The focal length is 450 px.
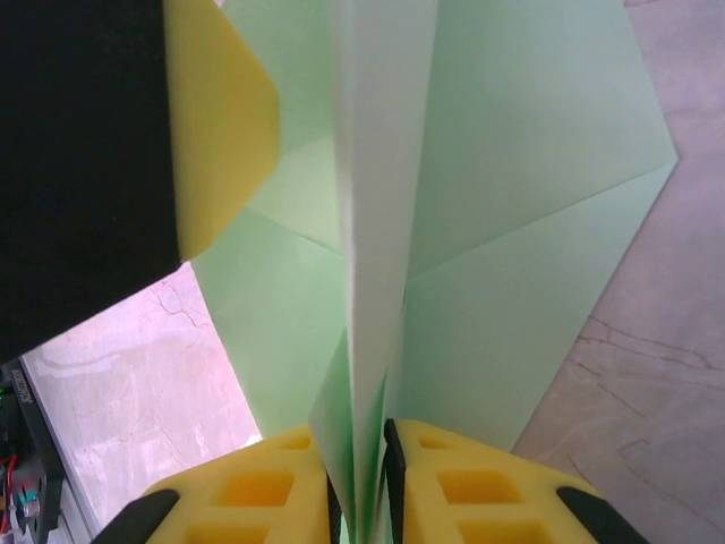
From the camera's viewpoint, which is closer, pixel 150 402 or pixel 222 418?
pixel 222 418

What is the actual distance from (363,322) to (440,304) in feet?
0.054

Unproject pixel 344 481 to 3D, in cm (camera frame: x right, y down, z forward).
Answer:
(-0.2, 3.5, 7.5)

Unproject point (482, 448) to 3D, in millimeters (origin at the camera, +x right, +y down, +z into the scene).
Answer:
(21, 29, 74)

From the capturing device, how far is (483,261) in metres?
0.085

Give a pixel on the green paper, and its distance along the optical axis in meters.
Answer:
[521, 181], 0.080 meters

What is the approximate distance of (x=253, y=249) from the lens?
13.6 centimetres

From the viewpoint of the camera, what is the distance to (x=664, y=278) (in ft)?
0.220

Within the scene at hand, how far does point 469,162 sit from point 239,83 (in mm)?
45

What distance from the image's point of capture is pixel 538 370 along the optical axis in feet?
0.262

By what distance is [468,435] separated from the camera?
89 mm

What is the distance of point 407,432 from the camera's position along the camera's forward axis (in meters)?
0.081

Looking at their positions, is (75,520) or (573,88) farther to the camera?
(75,520)

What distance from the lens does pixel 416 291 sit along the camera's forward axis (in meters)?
0.096

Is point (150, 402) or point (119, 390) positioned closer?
point (150, 402)

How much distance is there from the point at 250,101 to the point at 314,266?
0.055 m

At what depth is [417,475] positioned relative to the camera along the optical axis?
6.6 cm

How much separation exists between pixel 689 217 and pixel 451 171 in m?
0.040
